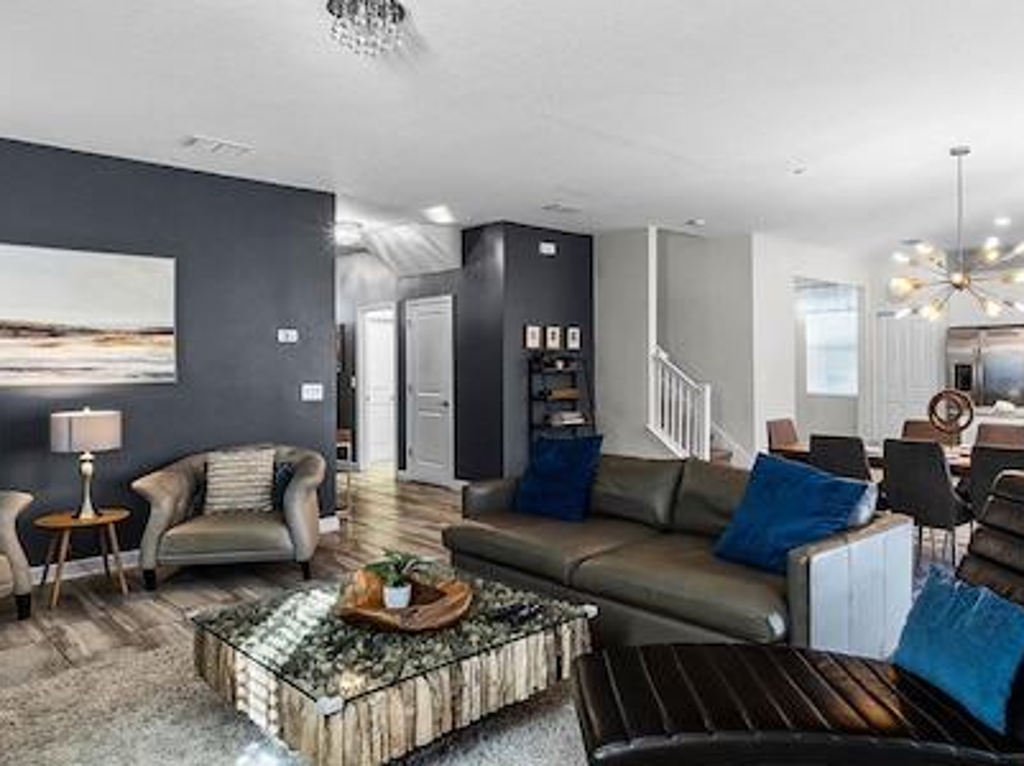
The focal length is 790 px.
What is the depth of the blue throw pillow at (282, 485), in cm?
498.0
